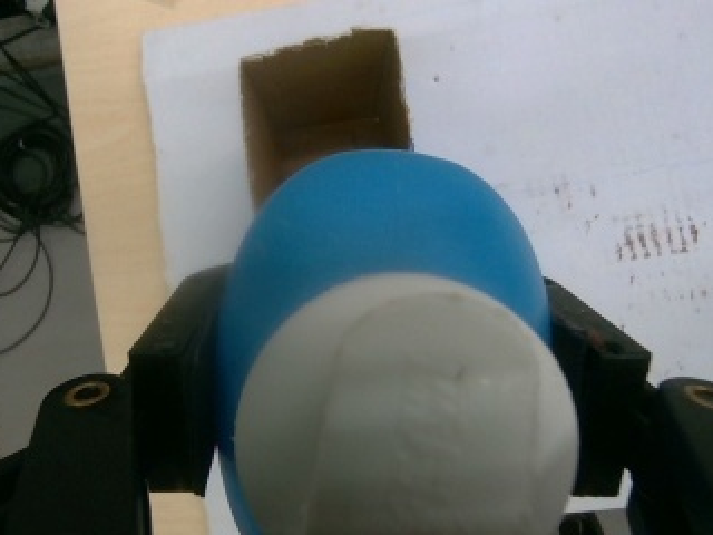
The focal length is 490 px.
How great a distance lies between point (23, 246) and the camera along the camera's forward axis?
1.12m

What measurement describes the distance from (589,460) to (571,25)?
480mm

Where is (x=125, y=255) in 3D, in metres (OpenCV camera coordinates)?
(-0.234, -0.012, 0.472)

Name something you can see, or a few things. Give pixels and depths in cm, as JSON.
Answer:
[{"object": "white cap", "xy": [408, 411], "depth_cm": 5.5}, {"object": "bottle", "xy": [379, 257], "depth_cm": 6.9}]

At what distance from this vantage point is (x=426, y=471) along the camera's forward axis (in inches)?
2.13

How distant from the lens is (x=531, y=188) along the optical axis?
45.6 centimetres

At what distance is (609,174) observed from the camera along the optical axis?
0.46 m

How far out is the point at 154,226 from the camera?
0.47 meters

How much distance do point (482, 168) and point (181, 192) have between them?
287 mm

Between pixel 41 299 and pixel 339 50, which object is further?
pixel 41 299

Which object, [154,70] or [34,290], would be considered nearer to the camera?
[154,70]

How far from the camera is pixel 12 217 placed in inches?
43.59

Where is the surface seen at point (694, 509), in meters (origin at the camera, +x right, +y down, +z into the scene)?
(0.039, 0.028, 0.059)

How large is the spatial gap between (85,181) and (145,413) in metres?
0.48

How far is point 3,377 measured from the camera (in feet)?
3.67

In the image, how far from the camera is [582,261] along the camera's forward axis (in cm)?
45.6

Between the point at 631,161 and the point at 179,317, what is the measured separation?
478mm

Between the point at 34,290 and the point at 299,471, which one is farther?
the point at 34,290
